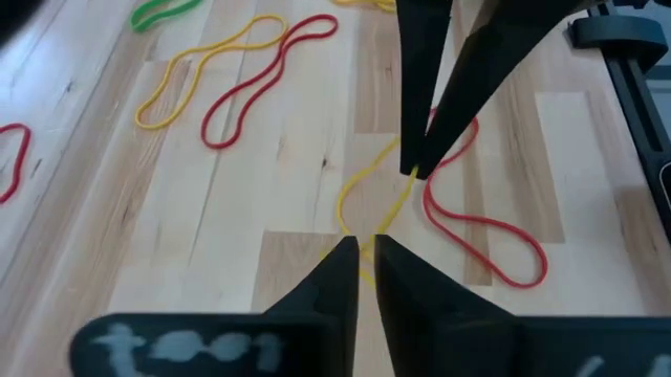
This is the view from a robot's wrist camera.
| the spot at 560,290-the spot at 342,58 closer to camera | the spot at 560,290 |
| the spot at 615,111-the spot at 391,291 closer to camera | the spot at 391,291 |
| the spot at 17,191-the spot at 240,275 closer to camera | the spot at 240,275 |
